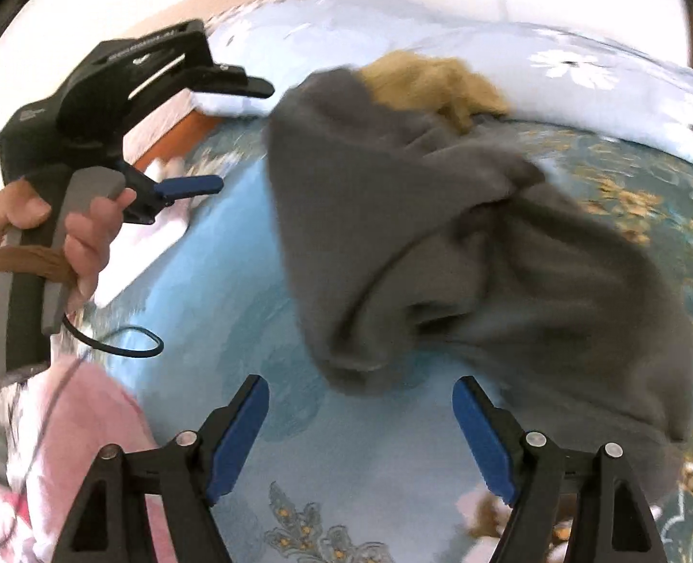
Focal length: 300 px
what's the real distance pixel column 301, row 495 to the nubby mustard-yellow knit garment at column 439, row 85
about 45.8 cm

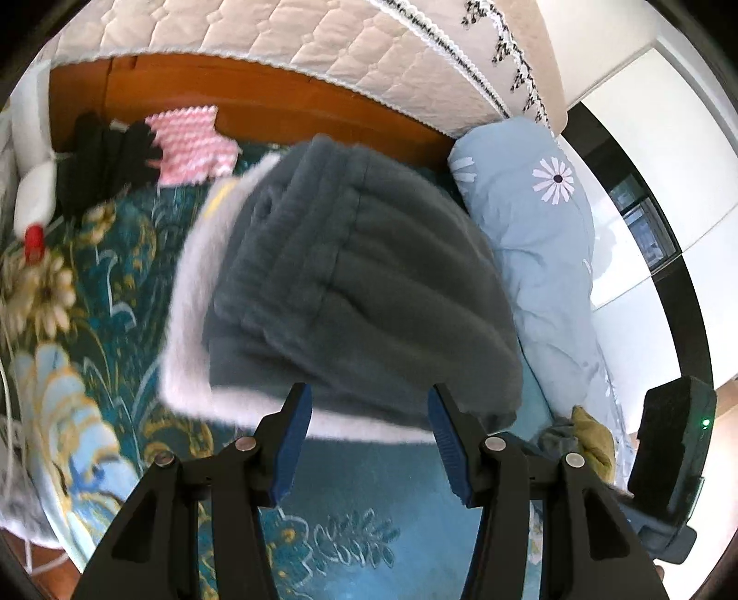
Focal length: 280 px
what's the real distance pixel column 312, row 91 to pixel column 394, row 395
about 44.0 cm

